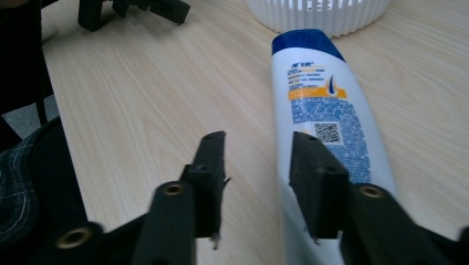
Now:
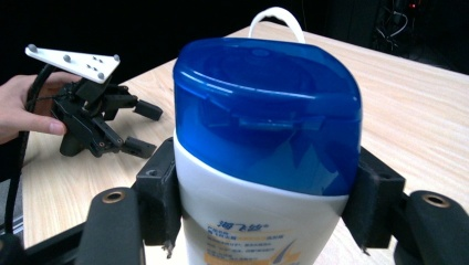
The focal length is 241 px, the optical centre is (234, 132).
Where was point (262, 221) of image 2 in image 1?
moved
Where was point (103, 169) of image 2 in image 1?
[130, 39]
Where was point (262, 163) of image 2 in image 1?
moved
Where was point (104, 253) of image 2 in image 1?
on the gripper
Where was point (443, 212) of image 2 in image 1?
on the gripper
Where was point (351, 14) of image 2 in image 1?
out of view
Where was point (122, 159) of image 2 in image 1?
[150, 28]
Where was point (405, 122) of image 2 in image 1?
out of view
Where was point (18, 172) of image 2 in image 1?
[38, 50]
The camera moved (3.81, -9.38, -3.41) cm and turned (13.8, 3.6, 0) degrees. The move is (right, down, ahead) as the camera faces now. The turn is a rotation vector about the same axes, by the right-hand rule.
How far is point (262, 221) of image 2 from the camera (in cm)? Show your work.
In image 1: it moved, so can't triangulate
Depth by eye ≈ 6.9 cm
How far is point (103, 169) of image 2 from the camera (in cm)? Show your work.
In image 1: (130, 39)
Lens distortion: small
Without the rotation = (130, 39) rotated by (-13.8, -3.6, 0) degrees = (118, 99)
Shift in y = 99 - 169 = -70 px
Pixels from centre = 99 - 132 = -33 px
Depth = (focal length * move down - pixels from centre * move ahead) / shift = (241 * (-9.38) - (-33) * (-3.41)) / (-70) = (-2260.58 - 112.53) / (-70) = -2373.11 / (-70) = 33.9 cm
